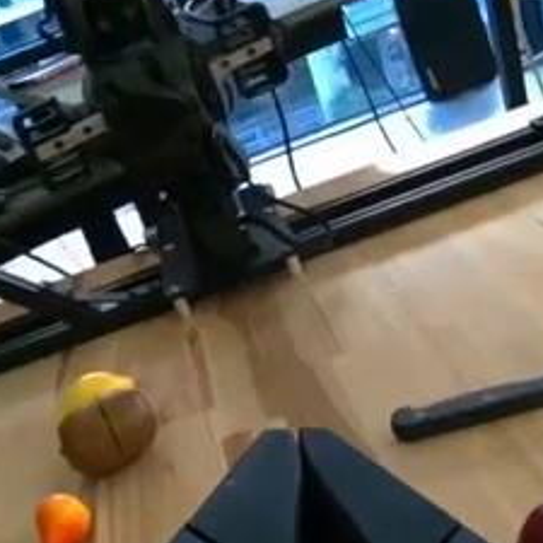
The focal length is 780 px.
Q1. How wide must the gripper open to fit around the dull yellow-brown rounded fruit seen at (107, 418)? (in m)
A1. Close to 0.065 m.

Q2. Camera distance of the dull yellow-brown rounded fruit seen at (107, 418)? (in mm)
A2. I'd estimate 518 mm.

